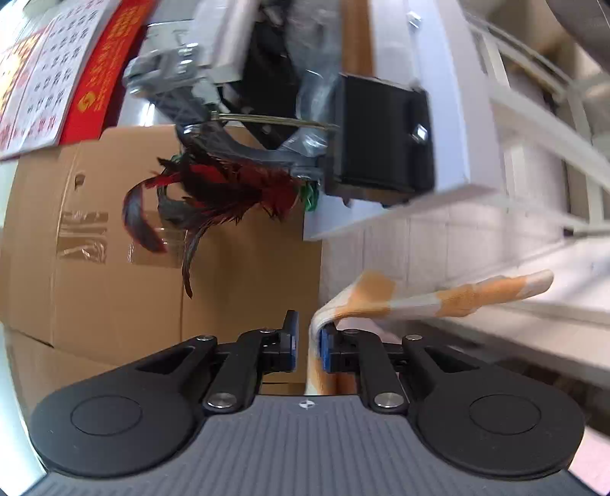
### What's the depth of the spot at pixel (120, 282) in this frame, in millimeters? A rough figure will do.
306 millimeters

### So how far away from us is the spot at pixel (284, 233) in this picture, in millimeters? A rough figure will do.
349 millimeters

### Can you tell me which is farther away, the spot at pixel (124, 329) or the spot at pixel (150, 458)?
The spot at pixel (124, 329)

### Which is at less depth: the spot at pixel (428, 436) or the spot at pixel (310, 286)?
The spot at pixel (428, 436)

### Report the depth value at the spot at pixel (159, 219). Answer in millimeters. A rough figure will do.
318 millimeters

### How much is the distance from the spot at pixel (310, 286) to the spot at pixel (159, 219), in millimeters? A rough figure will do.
207 millimeters

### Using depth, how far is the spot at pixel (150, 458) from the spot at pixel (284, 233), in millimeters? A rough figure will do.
321 millimeters

